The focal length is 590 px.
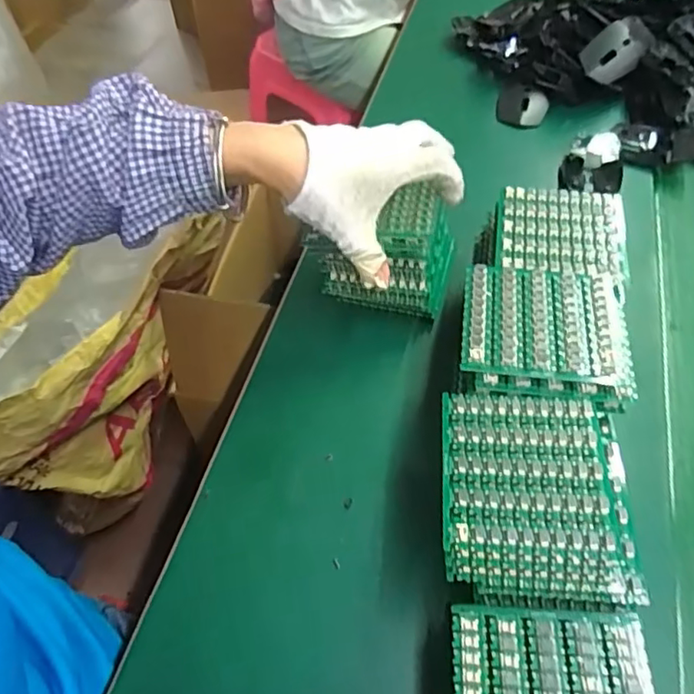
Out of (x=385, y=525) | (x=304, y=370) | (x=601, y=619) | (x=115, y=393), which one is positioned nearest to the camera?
(x=601, y=619)

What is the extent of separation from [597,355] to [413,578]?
0.170 meters

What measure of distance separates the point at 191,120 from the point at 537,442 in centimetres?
27.0

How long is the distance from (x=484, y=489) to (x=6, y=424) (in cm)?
50.1

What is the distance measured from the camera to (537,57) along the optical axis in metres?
0.629

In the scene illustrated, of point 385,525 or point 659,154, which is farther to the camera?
point 659,154

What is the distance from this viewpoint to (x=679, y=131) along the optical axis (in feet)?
1.874

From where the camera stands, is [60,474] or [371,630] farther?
[60,474]

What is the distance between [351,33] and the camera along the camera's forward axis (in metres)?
1.073

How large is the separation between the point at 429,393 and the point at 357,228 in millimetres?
132

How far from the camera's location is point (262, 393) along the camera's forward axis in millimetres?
435

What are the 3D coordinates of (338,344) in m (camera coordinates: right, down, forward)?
(-0.007, -0.002, 0.460)

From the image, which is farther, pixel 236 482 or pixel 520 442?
pixel 236 482

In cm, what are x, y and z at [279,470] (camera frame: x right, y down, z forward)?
(-4.6, 8.3, 39.6)

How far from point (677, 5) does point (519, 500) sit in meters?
0.635

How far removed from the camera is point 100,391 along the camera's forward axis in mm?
663

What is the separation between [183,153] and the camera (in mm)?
346

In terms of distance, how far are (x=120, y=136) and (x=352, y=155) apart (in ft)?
0.460

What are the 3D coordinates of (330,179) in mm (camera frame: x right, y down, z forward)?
(-10, -104, 365)

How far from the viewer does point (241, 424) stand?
1.372ft

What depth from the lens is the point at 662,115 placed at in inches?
22.83

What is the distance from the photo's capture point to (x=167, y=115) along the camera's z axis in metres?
0.347

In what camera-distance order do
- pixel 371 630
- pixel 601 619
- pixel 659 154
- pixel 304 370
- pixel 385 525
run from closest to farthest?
pixel 601 619
pixel 371 630
pixel 385 525
pixel 304 370
pixel 659 154
